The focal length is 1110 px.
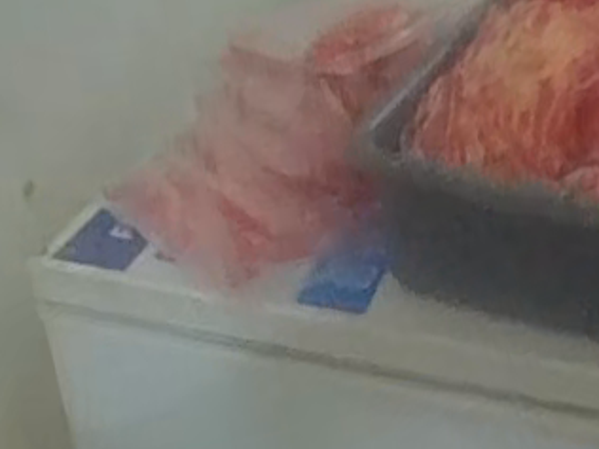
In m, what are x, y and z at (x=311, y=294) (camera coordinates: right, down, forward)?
(0.010, 0.059, 0.931)

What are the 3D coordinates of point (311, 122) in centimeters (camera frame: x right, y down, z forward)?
(1.1, -8.9, 96.5)

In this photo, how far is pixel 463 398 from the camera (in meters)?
0.875

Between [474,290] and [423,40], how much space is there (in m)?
0.230

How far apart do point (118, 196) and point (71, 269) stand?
0.311 ft

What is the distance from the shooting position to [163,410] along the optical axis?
3.339ft

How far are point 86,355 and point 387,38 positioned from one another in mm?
391

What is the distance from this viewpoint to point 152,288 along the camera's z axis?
38.43 inches

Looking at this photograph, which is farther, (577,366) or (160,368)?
(160,368)

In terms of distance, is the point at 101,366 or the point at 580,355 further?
the point at 101,366

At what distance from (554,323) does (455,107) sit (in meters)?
0.191

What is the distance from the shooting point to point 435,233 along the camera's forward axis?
0.879 m

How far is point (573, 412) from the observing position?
837 millimetres

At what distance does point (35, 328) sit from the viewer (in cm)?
100.8

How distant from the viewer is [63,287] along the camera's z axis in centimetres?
99.1

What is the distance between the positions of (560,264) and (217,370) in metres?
0.320

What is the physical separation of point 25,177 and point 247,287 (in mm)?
278

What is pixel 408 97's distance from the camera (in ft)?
2.979

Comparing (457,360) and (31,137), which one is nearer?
(457,360)

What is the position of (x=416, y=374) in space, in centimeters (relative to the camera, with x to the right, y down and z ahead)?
(9.5, 12.2, 89.8)

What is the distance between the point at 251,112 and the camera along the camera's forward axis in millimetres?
986
